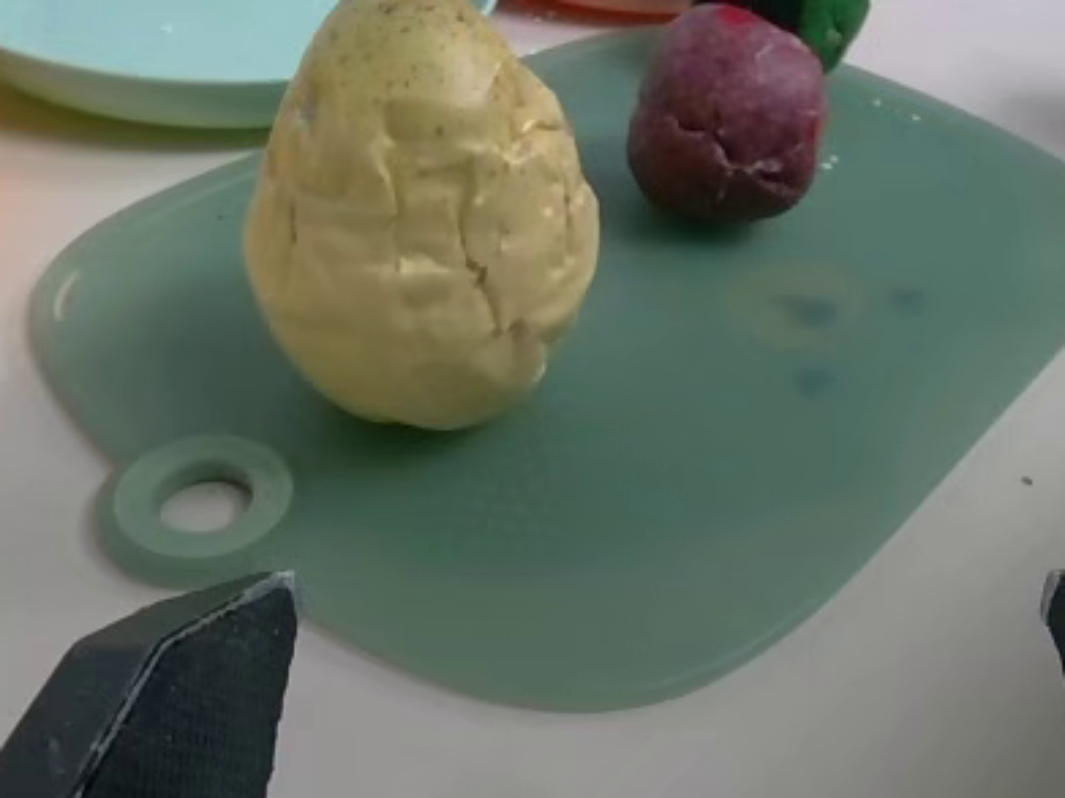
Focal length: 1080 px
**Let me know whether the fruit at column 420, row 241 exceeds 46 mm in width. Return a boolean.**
True

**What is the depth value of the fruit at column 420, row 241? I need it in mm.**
Approx. 187 mm.

